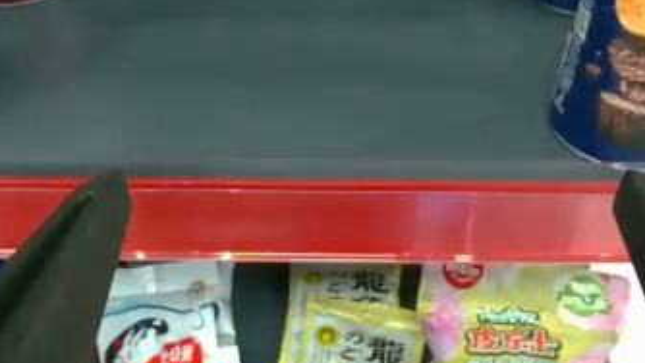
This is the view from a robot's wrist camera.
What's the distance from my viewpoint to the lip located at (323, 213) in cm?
29.1 cm
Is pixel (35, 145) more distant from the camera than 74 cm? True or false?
false
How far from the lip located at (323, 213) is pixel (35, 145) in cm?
14.5 cm
